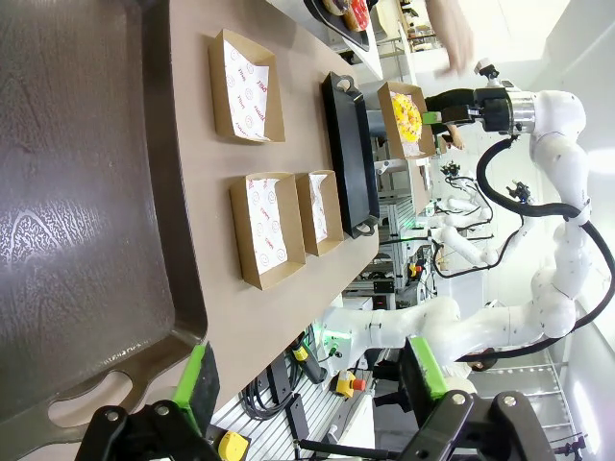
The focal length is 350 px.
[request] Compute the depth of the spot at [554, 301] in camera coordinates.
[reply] It's roughly 64.5 cm from the lens.
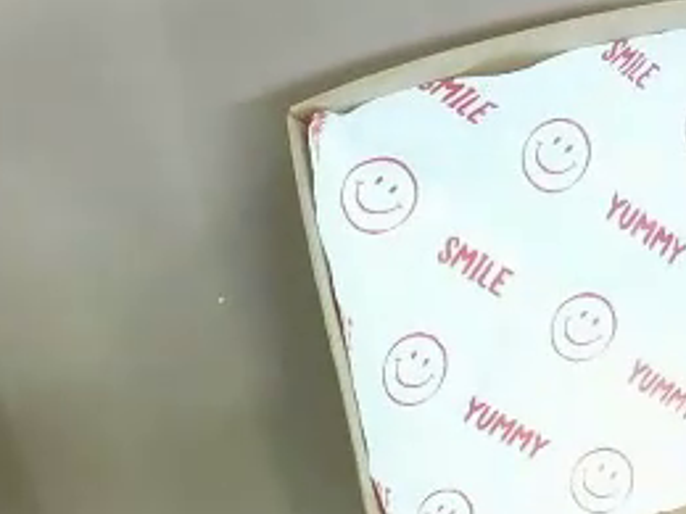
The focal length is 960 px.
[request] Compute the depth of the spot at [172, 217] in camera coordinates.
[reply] It's roughly 21.5 cm from the lens.
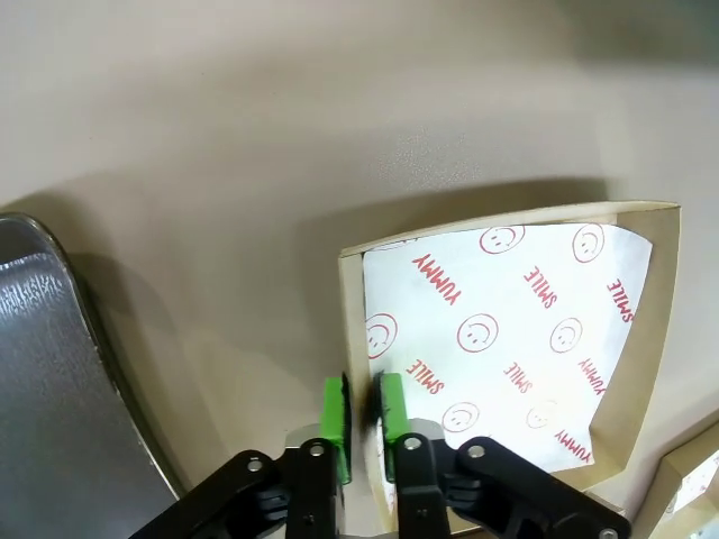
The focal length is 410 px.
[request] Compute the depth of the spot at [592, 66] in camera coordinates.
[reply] It's roughly 13.3 cm from the lens.
